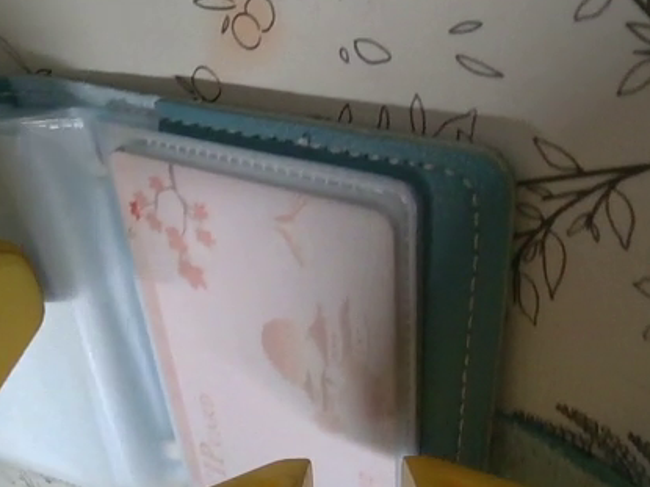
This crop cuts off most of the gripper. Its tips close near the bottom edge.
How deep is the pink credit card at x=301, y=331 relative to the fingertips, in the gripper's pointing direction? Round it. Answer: Something like 0.01 m.
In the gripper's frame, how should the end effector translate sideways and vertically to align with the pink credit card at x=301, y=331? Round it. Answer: It's 0.01 m to the left and 0.02 m up.
